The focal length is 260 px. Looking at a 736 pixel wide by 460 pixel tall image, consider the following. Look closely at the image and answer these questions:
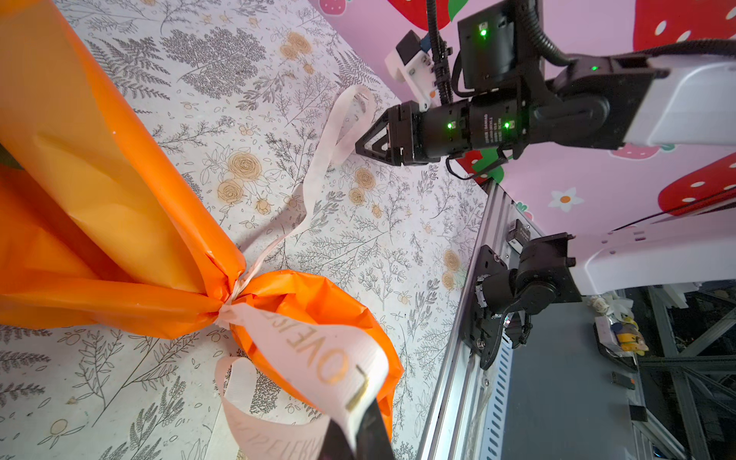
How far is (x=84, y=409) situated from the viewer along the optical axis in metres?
0.192

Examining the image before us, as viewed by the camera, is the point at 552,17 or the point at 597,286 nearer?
the point at 597,286

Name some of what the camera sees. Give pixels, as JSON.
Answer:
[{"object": "ribbon", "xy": [318, 350]}]

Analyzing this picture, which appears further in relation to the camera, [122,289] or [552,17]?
[552,17]

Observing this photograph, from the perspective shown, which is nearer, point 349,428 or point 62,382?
point 349,428

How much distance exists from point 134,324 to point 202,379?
78 mm

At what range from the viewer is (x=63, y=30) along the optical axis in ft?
0.315

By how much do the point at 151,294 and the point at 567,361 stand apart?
68.7 cm

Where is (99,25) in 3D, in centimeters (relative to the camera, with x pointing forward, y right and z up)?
(29.8, -29.7, 23.6)

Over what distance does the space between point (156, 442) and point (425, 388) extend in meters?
0.287

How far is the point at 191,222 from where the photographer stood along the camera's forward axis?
19.5cm

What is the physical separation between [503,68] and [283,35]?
1.260 ft

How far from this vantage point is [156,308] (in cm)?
17.5

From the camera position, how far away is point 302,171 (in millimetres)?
365

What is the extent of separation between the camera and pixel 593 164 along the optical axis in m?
0.520

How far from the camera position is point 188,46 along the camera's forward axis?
0.345 metres

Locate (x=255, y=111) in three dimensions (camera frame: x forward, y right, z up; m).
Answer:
(0.362, -0.143, 0.171)

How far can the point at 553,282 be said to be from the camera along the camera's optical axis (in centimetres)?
34.0
